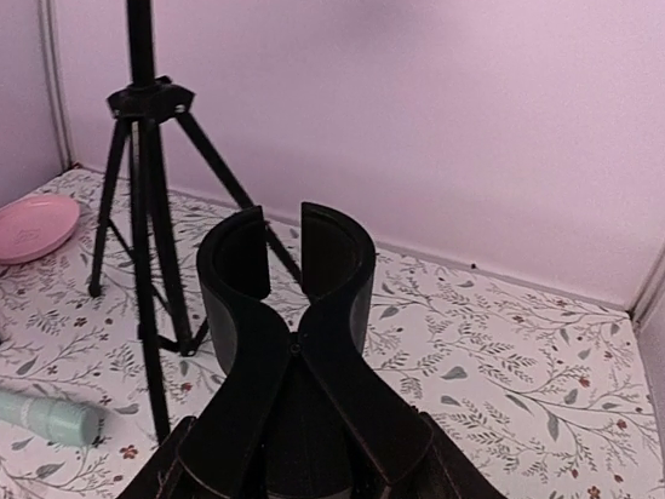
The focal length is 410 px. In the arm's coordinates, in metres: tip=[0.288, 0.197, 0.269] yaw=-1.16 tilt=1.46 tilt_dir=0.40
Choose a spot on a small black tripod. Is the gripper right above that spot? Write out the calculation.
Small black tripod: at (152, 99)
Going straight down, the gripper lands at: (307, 435)
Offset right in the picture ≈ -0.101 m
Offset up in the picture ≈ 0.213 m
Picture right, in the arm's axes = (cos(yaw), sin(yaw)) = (cos(-1.16), sin(-1.16)) = (0.399, -0.917)
Picture up, in the arm's axes = (-sin(yaw), cos(yaw)) = (0.917, 0.399)
Move = offset right * picture right + offset up * picture up = -0.101 * (0.399, -0.917) + 0.213 * (0.917, 0.399) = (0.155, 0.178) m
New position = tip + move = (0.288, 0.197) + (0.155, 0.178) = (0.443, 0.375) m
Distance to move = sqrt(0.155^2 + 0.178^2) = 0.236 m
Lined up (within 0.02 m)? 0.236 >= 0.02, so no
